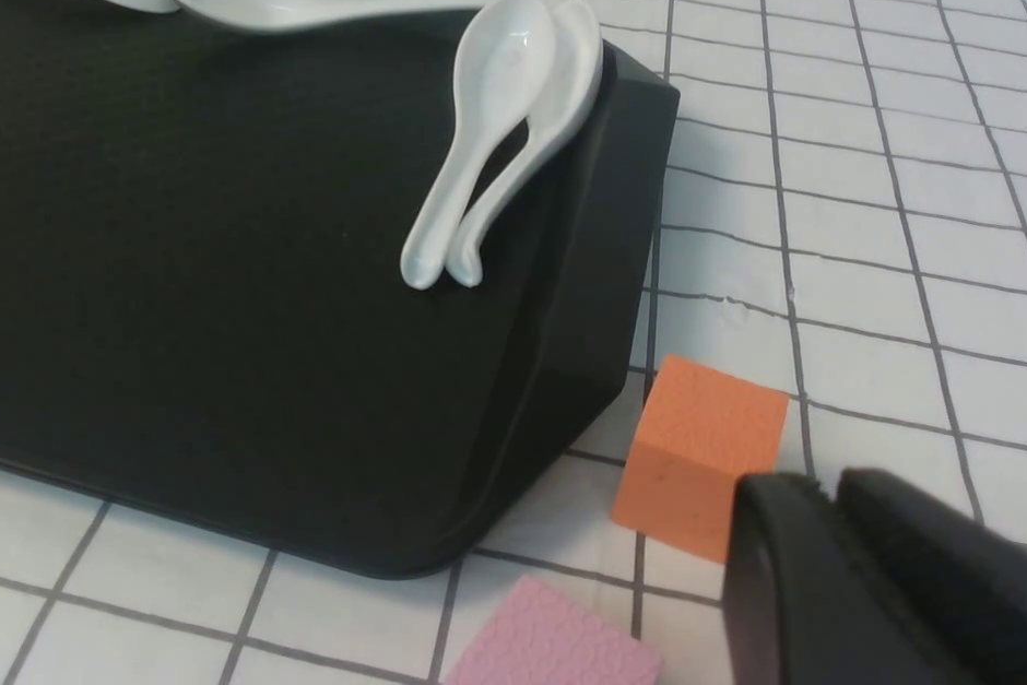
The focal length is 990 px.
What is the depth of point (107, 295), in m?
0.342
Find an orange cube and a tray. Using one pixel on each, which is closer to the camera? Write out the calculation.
Orange cube: at (715, 415), depth ~ 27.1 cm
Tray: at (65, 200), depth ~ 38.0 cm
Compare the depths: 27.1 < 38.0
Closer to the camera: orange cube
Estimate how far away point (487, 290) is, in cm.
35.4
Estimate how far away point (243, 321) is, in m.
0.336
